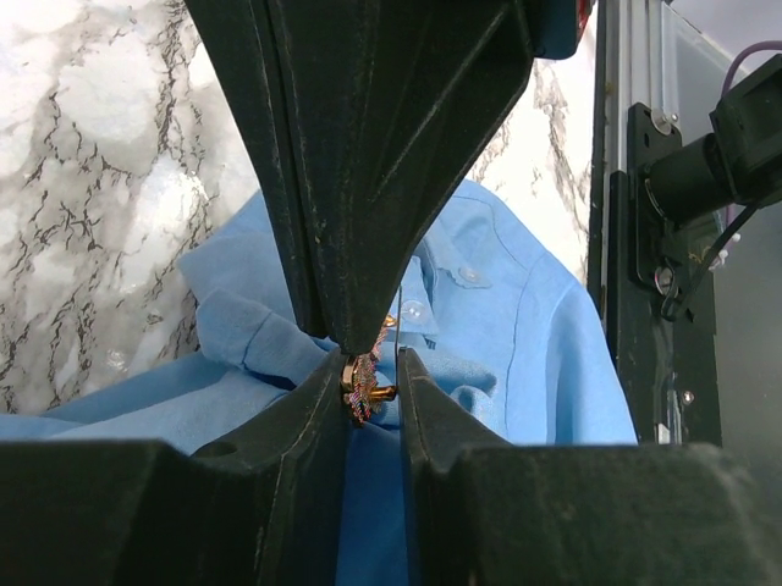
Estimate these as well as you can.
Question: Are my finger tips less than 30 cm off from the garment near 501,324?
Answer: Yes

